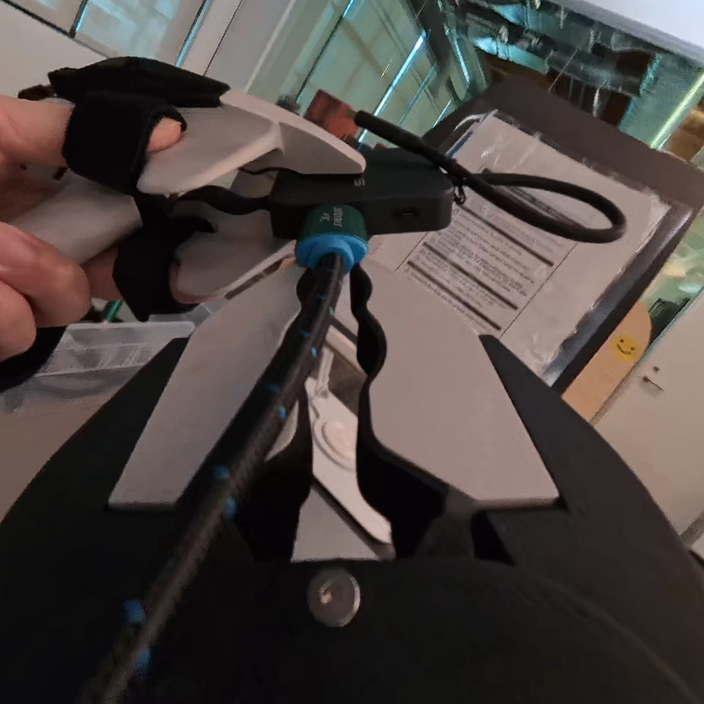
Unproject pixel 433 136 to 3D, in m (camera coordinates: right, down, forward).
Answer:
(0.095, -0.256, 0.490)

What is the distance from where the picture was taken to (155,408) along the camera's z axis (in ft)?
0.262

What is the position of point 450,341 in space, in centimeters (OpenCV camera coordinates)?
(2.0, -0.3, 9.5)

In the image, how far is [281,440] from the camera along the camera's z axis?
7.7 centimetres

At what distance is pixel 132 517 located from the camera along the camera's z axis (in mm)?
66

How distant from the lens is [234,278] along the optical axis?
0.154 m

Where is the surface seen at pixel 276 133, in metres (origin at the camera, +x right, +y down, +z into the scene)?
(-0.026, -0.075, 0.140)

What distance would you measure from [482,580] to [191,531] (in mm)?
38

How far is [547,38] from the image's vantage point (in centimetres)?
354.4

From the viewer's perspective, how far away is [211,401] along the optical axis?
0.081 metres

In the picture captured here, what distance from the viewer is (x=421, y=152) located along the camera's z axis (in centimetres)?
15.4

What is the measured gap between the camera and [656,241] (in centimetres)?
41.9

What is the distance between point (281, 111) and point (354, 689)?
0.494 feet

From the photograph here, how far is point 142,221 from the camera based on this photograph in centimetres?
16.5

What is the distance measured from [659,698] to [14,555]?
0.075 m

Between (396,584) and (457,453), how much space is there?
0.024 m
